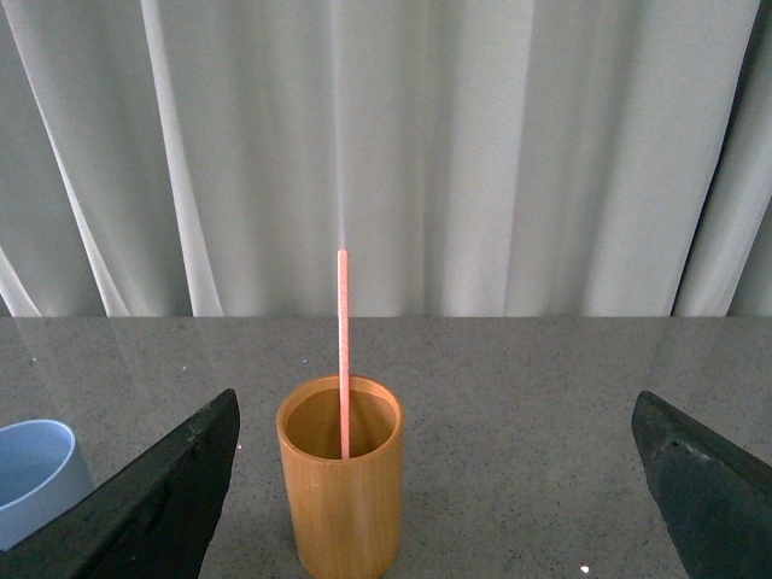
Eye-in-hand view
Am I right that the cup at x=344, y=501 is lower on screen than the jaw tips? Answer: Yes
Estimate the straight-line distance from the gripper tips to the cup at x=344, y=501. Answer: Approximately 8.7 inches
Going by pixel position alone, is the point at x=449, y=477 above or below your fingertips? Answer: Below
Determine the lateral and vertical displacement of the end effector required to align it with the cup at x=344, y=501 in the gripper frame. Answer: Left by 1.3 inches, down by 7.3 inches
